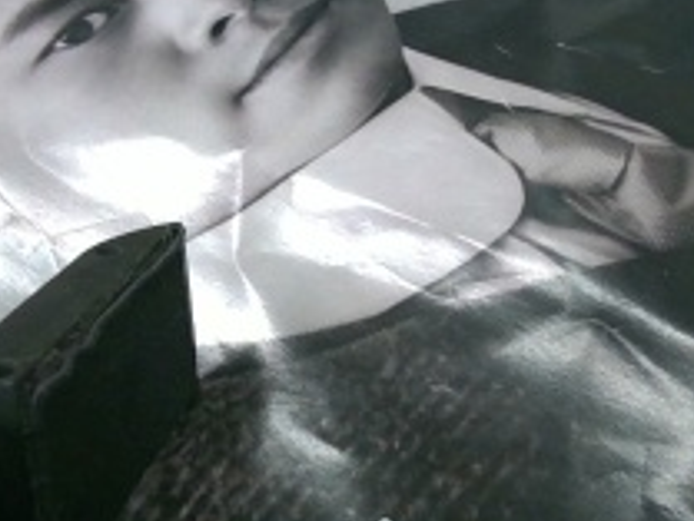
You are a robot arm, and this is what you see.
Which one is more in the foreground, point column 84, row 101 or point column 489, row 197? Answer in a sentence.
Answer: Point column 489, row 197 is closer to the camera.
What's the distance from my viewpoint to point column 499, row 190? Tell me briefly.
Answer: Depth: 0.09 m.
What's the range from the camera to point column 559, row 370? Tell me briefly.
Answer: Depth: 0.08 m.
